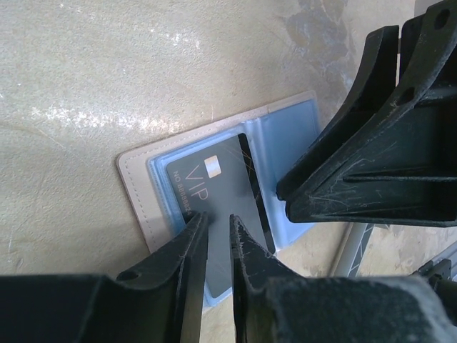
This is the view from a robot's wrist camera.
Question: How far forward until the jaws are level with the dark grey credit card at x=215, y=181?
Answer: 0.026 meters

